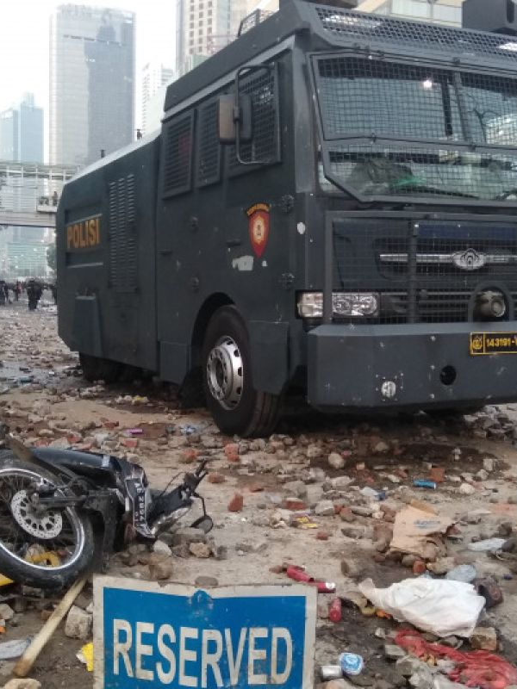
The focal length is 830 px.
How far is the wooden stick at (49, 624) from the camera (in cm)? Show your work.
Edge pixels: (82, 579), (16, 676)
True size ≈ 42.8 cm
Size in pixels = √((82 − 16)² + (676 − 579)²) = 117 px
Distance from the camera = focal length × true size ÷ size in pixels = 830 × 42.8 ÷ 117 = 303.6 cm
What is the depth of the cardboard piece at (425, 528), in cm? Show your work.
Edge pixels: (393, 517), (450, 529)
True size ≈ 28.4 cm
Size in pixels = √((450 − 393)² + (529 − 517)²) = 58 px
Distance from the camera = focal length × true size ÷ size in pixels = 830 × 28.4 ÷ 58 = 406.4 cm
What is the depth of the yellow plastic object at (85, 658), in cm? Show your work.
Edge pixels: (89, 641), (89, 672)
True size ≈ 10.6 cm
Size in pixels = 672 − 641 = 31 px
Distance from the camera = focal length × true size ÷ size in pixels = 830 × 10.6 ÷ 31 = 283.8 cm
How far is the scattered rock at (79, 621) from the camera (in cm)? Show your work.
Edge pixels: (77, 606), (77, 639)
True size ≈ 12.2 cm
Size in pixels = 639 − 606 = 33 px
Distance from the camera = focal length × true size ÷ size in pixels = 830 × 12.2 ÷ 33 = 306.8 cm
